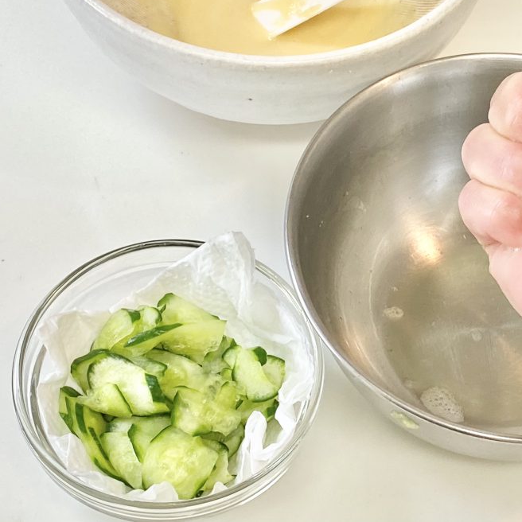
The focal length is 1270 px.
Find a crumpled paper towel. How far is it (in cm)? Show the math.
Pixel: (246, 325)
Edges: (40, 414), (298, 311)
Span in the image = √((298 − 40)² + (414 − 311)²) = 278 px
True span ≈ 11.5 cm
Distance from the camera = focal length × true span / span in the image = 1270 × 11.5 / 278 = 52.5 cm
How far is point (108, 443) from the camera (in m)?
0.494
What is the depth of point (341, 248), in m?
0.592
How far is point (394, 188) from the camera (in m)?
0.619
